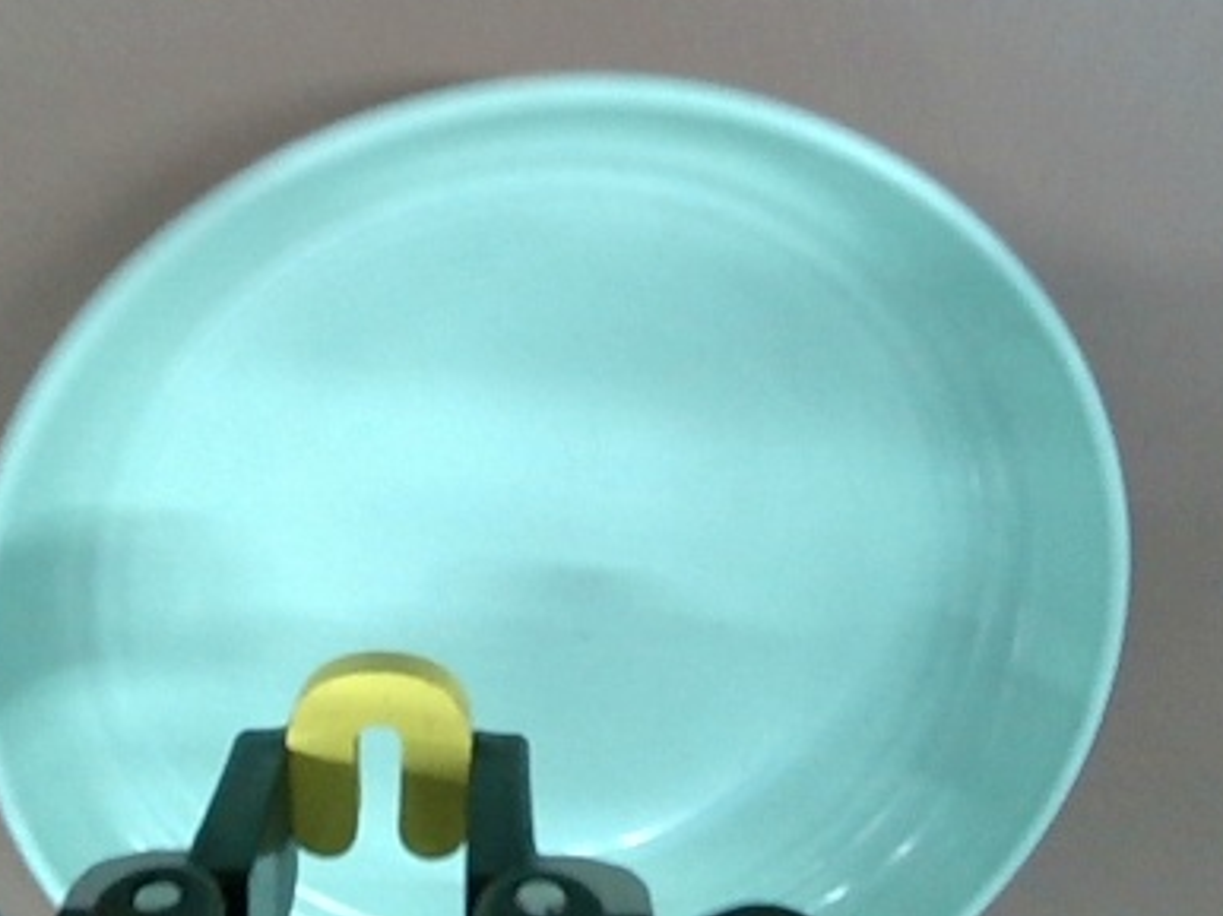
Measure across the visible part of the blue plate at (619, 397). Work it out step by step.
Real size ≈ 18.7 cm
Edge pixels: (2, 454), (1125, 556)
Size in the image = sqrt((1125 - 2)^2 + (556 - 454)^2) = 1128 px
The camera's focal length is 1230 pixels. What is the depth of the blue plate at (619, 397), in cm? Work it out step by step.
Distance from the camera = focal length * real size / size in the image = 1230 * 18.7 / 1128 = 20.4 cm
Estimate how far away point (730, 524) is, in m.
0.23
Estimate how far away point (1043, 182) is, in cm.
21.5
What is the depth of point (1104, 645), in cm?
21.5
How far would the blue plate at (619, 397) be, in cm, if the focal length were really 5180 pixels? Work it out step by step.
Distance from the camera = focal length * real size / size in the image = 5180 * 18.7 / 1128 = 85.9 cm
